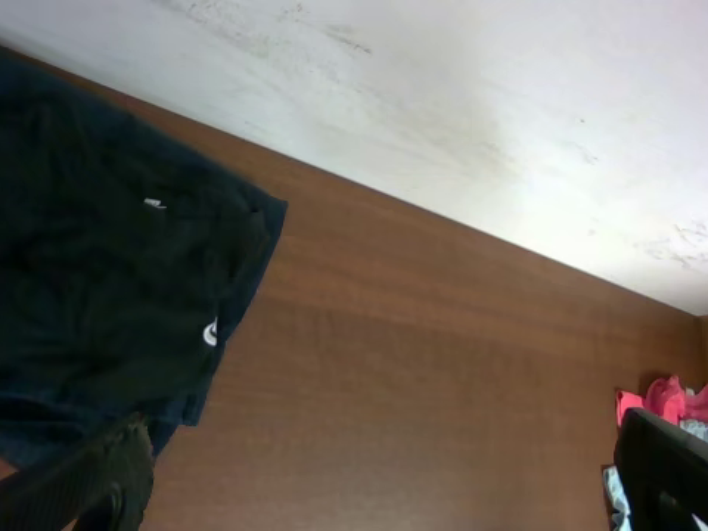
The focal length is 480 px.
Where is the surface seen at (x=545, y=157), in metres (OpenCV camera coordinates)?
(0.190, -0.108, 0.462)

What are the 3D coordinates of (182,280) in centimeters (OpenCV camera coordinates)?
(-12.5, 1.1, 36.0)

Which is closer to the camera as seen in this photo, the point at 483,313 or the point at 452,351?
the point at 452,351

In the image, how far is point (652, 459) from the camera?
0.257ft

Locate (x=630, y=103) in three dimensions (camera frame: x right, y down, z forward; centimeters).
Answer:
(22.8, -13.3, 37.7)

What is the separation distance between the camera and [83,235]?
32.5cm

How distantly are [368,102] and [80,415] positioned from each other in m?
0.32

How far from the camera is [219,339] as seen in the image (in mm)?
379

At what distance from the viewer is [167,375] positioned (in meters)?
0.35

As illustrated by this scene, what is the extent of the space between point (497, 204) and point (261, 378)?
33.9 centimetres

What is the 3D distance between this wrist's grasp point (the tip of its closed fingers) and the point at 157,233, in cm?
30.2

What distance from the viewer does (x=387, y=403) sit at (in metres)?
0.50

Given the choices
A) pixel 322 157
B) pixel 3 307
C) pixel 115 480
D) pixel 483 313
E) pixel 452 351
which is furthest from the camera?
pixel 483 313

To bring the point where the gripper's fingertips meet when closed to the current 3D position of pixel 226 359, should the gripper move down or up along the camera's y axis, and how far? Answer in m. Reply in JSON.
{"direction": "down", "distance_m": 0.046}

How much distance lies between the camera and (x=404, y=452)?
49.3cm

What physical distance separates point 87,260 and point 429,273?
14.44 inches

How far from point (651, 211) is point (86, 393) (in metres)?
0.60

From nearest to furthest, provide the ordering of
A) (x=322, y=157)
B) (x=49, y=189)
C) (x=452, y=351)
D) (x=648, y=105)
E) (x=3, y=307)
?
(x=3, y=307) < (x=49, y=189) < (x=648, y=105) < (x=322, y=157) < (x=452, y=351)

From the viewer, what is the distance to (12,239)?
304 millimetres

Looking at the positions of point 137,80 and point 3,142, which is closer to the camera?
point 3,142

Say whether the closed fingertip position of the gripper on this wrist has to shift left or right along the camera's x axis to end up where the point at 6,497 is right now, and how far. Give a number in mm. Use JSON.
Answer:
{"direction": "left", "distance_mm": 51}

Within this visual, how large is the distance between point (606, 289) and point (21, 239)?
0.82 meters

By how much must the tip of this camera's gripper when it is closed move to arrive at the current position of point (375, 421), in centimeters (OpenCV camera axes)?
(1.6, 12.3, 38.8)

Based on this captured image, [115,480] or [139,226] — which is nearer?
[115,480]

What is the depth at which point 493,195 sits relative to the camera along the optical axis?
1.801 feet

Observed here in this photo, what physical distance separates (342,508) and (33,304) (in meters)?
0.30

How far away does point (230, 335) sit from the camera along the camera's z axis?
39.4cm
